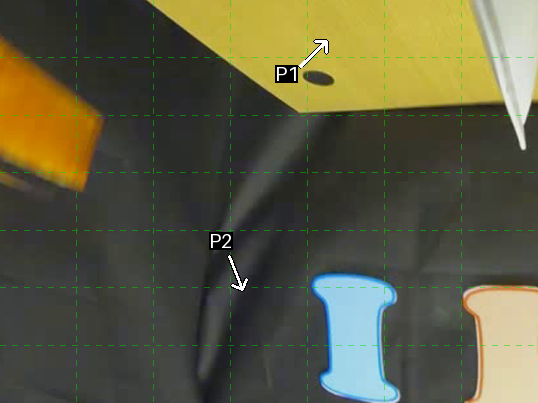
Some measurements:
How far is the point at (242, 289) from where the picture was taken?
As far as I can tell, the point at (242, 289) is 91.2 cm from the camera.
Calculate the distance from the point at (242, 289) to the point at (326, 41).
Measured point to point, the point at (242, 289) and the point at (326, 41) are 61.7 cm apart.
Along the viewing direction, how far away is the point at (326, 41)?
From the viewpoint of this photo, the point at (326, 41) is 52.9 cm away.
